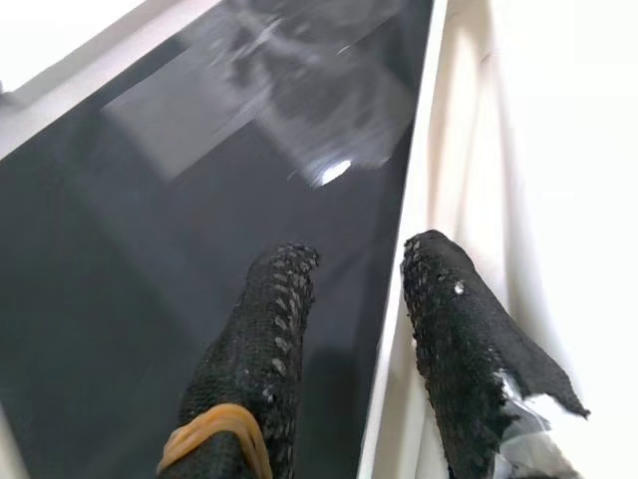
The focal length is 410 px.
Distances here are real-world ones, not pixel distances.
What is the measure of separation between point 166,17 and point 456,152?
6.24 inches

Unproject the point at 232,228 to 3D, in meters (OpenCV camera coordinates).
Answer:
(-0.036, -0.003, 0.169)

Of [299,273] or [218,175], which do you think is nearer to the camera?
[299,273]

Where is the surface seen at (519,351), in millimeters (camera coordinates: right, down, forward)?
(31, 18, 61)

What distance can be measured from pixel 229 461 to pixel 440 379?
38mm

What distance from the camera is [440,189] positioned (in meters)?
0.139

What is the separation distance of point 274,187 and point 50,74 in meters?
0.123

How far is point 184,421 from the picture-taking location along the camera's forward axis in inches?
2.26

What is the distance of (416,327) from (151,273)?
123 mm

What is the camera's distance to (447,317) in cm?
7.0

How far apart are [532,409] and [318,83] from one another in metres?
0.165

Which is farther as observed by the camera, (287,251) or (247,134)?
(247,134)

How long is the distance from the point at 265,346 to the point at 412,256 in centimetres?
4.1

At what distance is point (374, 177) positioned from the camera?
0.168 meters

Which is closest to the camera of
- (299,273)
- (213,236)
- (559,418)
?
(559,418)

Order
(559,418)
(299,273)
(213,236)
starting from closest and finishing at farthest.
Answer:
(559,418), (299,273), (213,236)

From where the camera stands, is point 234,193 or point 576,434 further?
point 234,193

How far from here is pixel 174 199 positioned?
0.175m

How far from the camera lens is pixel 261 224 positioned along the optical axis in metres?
0.168

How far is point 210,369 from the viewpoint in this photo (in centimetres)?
6.3

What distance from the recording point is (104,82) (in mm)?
194

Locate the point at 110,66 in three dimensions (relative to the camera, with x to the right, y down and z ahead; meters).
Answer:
(-0.103, -0.082, 0.195)

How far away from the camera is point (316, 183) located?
0.171 meters
